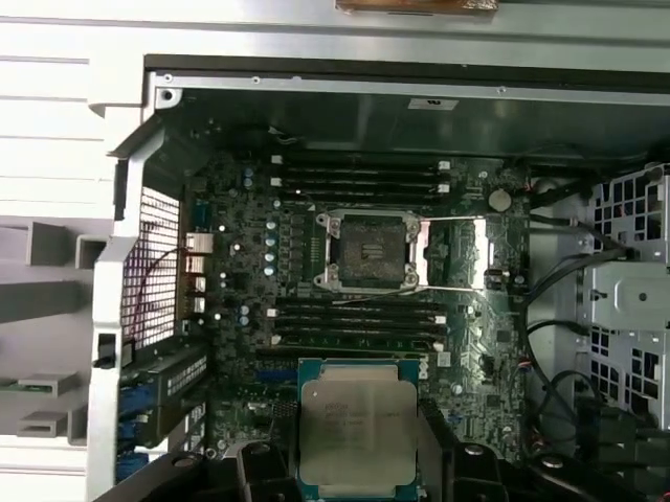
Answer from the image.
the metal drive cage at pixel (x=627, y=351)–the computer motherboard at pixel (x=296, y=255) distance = 11.2 in
